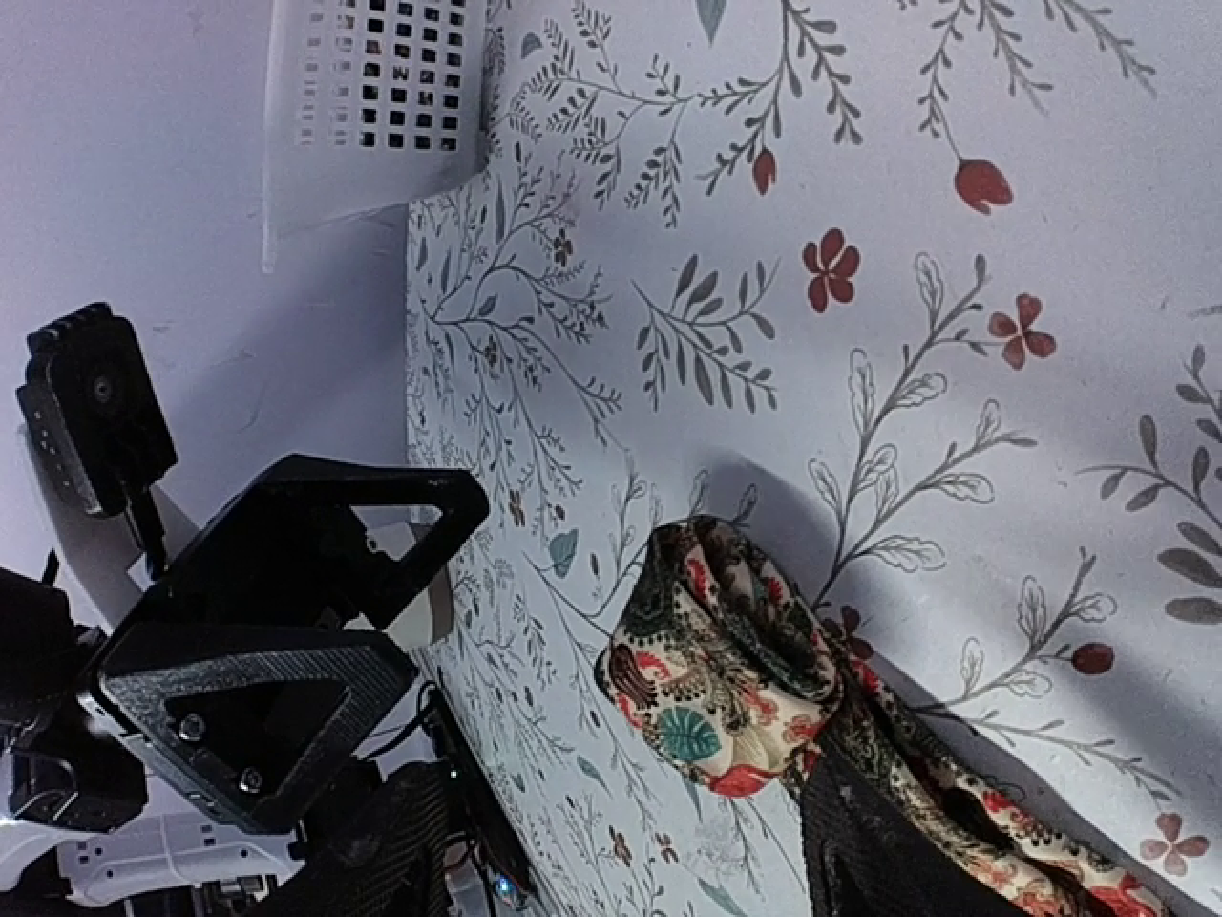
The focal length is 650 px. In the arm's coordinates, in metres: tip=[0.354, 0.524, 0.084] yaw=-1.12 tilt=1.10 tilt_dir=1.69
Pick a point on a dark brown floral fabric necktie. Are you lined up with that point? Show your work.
Dark brown floral fabric necktie: at (718, 663)
Where the gripper would land if lowered straight down: (887, 675)
Gap right in the picture ~ -0.025 m
Gap up in the picture ~ 0.001 m
Picture right, in the arm's axes = (cos(yaw), sin(yaw)) = (cos(-1.12), sin(-1.12)) = (0.436, -0.900)
Picture up, in the arm's axes = (-sin(yaw), cos(yaw)) = (0.900, 0.436)
Move = gap right * picture right + gap up * picture up = -0.025 * (0.436, -0.900) + 0.001 * (0.900, 0.436) = (-0.010, 0.023) m
New position = tip + move = (0.354, 0.524) + (-0.010, 0.023) = (0.344, 0.547) m
Length of the move = sqrt((-0.010)**2 + 0.023**2) = 0.025 m
Lined up (within 0.02 m)? 0.025 >= 0.02, so no
